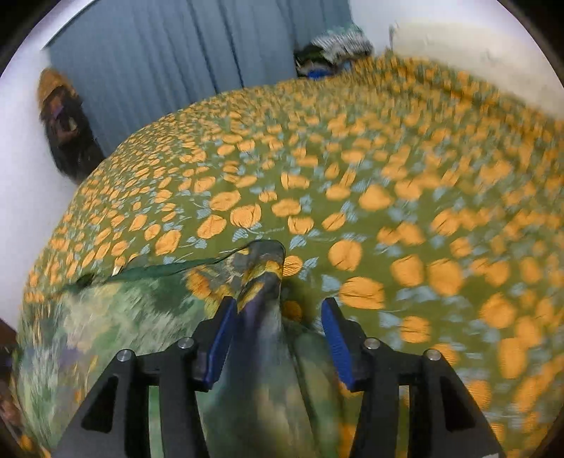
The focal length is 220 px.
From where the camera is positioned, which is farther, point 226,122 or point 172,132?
point 172,132

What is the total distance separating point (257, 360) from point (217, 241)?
0.646 feet

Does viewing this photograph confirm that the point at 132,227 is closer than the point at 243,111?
Yes

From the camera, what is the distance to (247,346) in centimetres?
11.4

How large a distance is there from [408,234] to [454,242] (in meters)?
0.067

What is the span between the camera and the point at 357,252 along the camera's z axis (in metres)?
0.225

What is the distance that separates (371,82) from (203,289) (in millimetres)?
1168

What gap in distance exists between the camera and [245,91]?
110.5cm

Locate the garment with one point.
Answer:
[263, 271]

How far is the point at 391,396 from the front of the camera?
0.047m

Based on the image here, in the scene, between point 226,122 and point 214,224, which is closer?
point 214,224

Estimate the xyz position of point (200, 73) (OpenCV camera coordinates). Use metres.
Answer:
(-0.722, -1.592, 1.450)

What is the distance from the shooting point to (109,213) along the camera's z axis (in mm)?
411

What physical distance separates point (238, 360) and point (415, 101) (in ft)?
3.057

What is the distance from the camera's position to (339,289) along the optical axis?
0.661 ft

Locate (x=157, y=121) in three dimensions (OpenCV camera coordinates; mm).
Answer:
(-801, -817, 1104)

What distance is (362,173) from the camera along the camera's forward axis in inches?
12.86

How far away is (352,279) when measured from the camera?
206 millimetres
